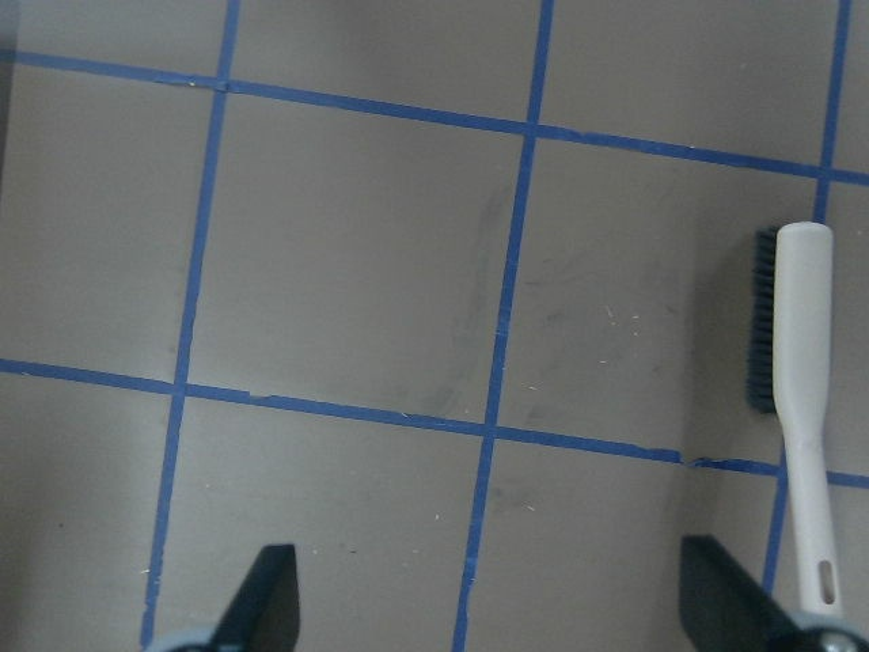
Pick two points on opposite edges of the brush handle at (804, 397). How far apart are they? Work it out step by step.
Physical size ≈ 26.0 cm
Opposite edges: (801, 223), (809, 610)
Size in the image = √((809 − 801)² + (610 − 223)²) = 387 px
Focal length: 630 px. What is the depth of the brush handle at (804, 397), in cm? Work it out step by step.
Distance = focal length × physical size ÷ size in the image = 630 × 26.0 ÷ 387 = 42.3 cm
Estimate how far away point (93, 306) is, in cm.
48.4
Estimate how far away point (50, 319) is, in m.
0.484
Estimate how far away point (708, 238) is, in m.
0.489
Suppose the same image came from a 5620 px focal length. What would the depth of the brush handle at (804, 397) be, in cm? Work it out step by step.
Distance = focal length × physical size ÷ size in the image = 5620 × 26.0 ÷ 387 = 377.6 cm
